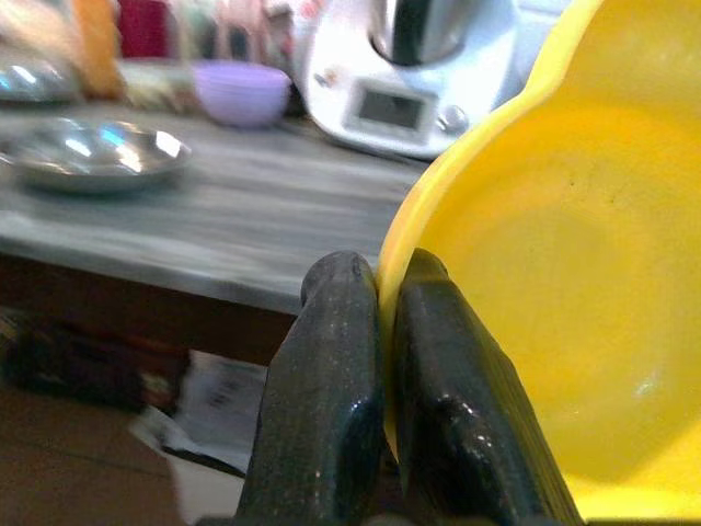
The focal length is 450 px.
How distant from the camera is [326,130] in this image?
640mm

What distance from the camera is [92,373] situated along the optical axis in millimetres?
994

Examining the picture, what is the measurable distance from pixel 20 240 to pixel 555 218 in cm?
32.9

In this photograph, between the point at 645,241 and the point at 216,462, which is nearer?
the point at 645,241

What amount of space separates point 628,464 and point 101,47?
0.790 meters

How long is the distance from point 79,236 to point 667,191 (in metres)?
0.335

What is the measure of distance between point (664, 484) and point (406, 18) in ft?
2.036

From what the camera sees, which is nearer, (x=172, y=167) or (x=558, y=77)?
(x=558, y=77)

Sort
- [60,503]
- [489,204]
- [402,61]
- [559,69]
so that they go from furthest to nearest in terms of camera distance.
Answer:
[60,503] > [402,61] > [489,204] > [559,69]

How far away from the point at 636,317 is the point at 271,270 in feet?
0.732

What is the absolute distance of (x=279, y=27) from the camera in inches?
31.41

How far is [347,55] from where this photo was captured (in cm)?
66.7

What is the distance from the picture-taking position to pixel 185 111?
685mm

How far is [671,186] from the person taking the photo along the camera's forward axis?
130 millimetres

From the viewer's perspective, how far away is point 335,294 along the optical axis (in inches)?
2.80

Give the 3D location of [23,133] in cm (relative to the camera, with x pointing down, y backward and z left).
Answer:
(-10.7, -39.2, 29.1)

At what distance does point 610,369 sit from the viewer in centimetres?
14.0

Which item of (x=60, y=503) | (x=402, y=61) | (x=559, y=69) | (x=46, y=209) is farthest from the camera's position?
(x=60, y=503)

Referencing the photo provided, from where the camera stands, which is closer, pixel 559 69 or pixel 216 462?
pixel 559 69

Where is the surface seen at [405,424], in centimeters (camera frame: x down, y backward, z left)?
(2.5, -6.4, -0.8)

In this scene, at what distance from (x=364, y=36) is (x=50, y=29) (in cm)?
47.2

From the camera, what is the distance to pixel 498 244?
124mm

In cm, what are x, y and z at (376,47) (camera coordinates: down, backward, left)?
(-31.2, -67.0, -3.7)
